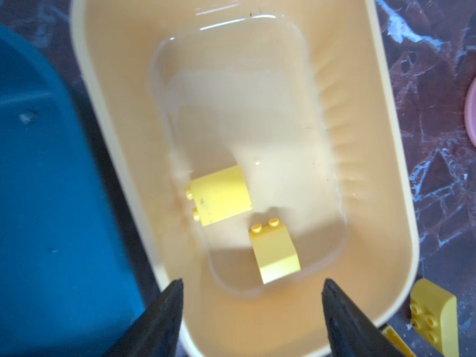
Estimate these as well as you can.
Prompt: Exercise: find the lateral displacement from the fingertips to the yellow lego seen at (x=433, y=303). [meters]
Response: Estimate: 0.181 meters to the right.

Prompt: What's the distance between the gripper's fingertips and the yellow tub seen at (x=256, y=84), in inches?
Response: I'd put it at 5.8 inches.

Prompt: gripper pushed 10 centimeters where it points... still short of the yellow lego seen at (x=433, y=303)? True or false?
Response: false

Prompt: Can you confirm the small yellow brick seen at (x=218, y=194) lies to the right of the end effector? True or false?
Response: false

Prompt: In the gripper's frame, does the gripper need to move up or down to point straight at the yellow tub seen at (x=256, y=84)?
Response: The gripper should go up.

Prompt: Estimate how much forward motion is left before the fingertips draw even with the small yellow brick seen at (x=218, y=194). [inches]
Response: 2.5 inches in the pointing direction.

